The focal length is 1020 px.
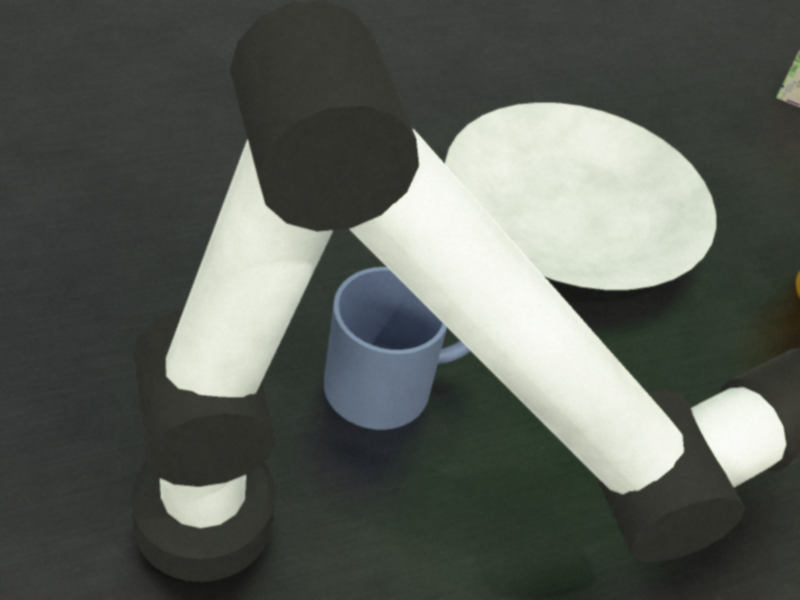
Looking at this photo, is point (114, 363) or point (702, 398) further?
point (702, 398)

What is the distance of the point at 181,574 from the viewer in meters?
0.578

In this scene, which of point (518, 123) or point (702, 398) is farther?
point (518, 123)

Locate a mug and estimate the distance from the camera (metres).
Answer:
[376,372], 0.631 metres

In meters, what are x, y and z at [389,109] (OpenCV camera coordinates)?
(-0.004, -0.069, 0.373)

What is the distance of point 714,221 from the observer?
826mm

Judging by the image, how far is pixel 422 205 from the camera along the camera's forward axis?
1.347 ft

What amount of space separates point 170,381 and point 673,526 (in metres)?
0.260

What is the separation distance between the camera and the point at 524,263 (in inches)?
17.74

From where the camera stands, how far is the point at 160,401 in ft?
1.610

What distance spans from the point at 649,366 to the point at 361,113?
44.0 centimetres

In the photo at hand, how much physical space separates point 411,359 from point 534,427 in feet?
0.391

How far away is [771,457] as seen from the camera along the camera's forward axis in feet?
1.822

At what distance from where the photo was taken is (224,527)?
574mm

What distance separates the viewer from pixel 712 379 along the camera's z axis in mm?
744

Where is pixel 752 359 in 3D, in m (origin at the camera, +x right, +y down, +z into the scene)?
(0.262, 0.044, 0.763)

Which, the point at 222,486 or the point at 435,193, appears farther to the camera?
the point at 222,486

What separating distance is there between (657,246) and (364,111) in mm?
505
